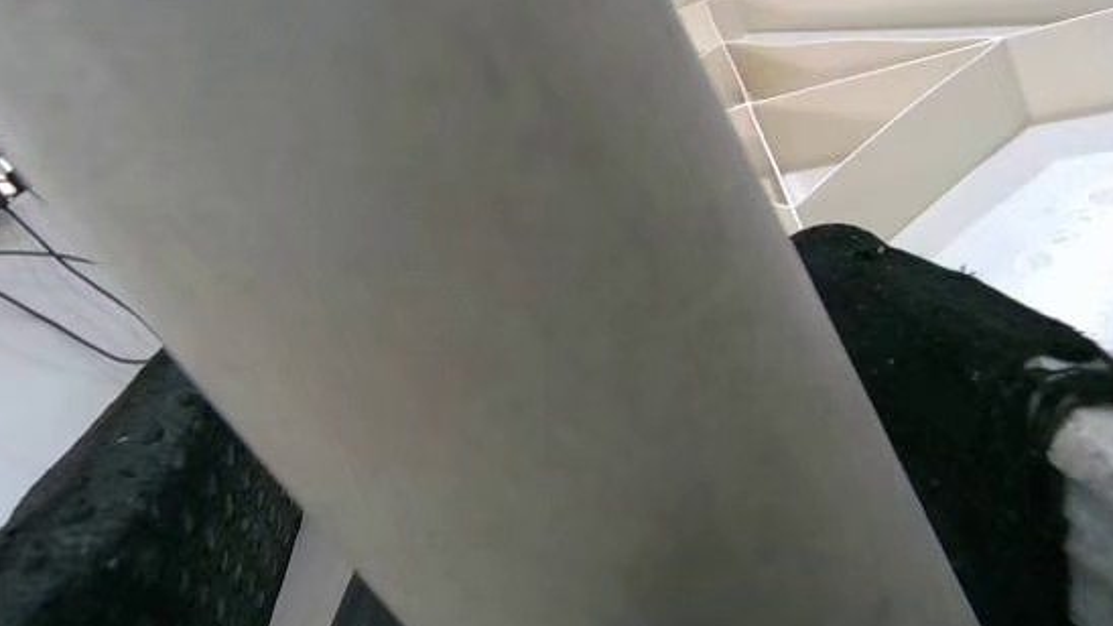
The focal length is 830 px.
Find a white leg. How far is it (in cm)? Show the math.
Position in the image: (498, 240)
Edge pixels: (172, 356), (710, 87)
Apparent size = √((710 - 172)² + (356 - 87)²) = 602 px
Physical size ≈ 4.3 cm
Depth = focal length · physical size / apparent size = 830 · 4.3 / 602 = 5.9 cm
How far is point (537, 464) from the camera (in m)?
0.057
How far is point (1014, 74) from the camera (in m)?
0.283
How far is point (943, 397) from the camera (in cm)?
6.6
